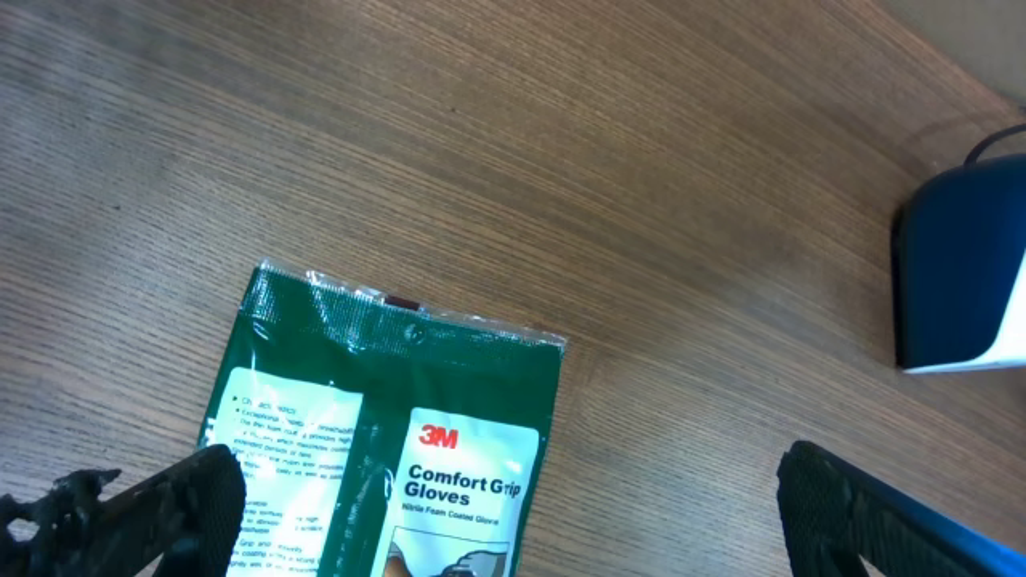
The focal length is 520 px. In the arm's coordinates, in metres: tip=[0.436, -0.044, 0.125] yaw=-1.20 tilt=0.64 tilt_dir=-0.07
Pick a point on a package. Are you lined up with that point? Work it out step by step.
Package: at (382, 399)
Where the gripper would land if lowered straight down: (418, 404)
Offset right in the picture ≈ -0.014 m
Offset up in the picture ≈ 0.001 m
Picture right, in the arm's axes = (cos(yaw), sin(yaw)) = (cos(-1.20), sin(-1.20)) = (0.362, -0.932)
Picture up, in the arm's axes = (-sin(yaw), cos(yaw)) = (0.932, 0.362)
Move = offset right * picture right + offset up * picture up = -0.014 * (0.362, -0.932) + 0.001 * (0.932, 0.362) = (-0.004, 0.013) m
Target = tip + move = (0.436, -0.044) + (-0.004, 0.013) = (0.432, -0.031) m
Distance to move = sqrt((-0.004)^2 + 0.013^2) = 0.014 m
Lined up (within 0.02 m)? 0.014 < 0.02, so yes
